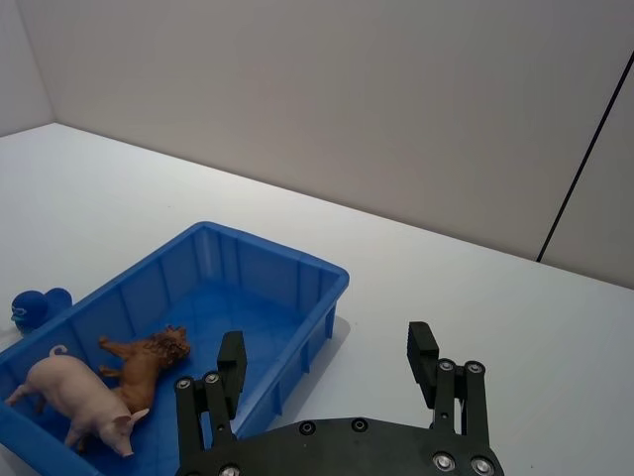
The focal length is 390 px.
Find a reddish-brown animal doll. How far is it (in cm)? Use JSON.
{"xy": [149, 358], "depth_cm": 31.7}
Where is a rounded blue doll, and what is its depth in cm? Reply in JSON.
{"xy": [36, 305], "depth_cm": 35.6}
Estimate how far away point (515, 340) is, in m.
0.392
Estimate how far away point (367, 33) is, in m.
0.467
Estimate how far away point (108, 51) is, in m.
0.666
